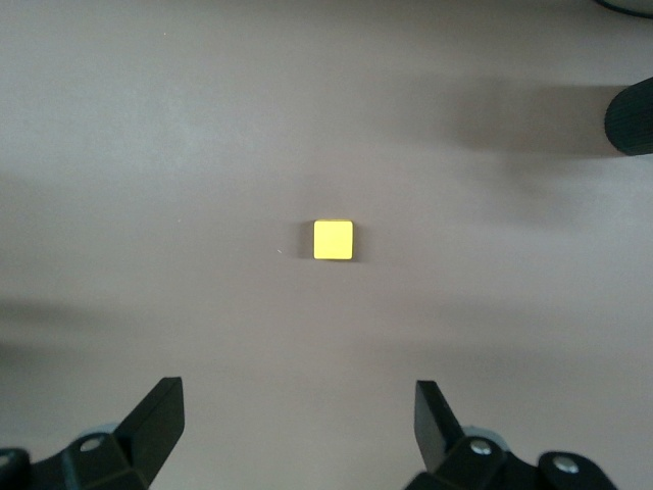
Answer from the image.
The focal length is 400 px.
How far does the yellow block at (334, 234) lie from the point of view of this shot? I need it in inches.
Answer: Approximately 20.3 in.
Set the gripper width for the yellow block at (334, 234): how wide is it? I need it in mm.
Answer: About 49 mm, judging by the image.
